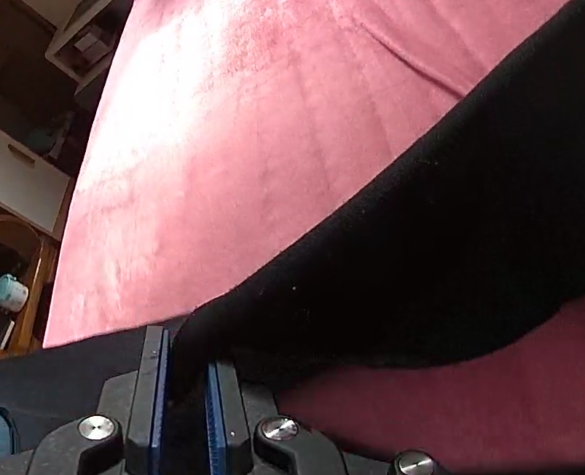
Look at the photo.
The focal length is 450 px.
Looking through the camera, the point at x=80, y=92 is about 148 centimetres away.
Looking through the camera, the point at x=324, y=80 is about 39 centimetres away.
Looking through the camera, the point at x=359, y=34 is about 39 centimetres away.
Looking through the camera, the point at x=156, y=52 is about 66 centimetres away.
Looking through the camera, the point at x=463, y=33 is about 32 centimetres away.
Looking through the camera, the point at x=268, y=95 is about 42 centimetres away.
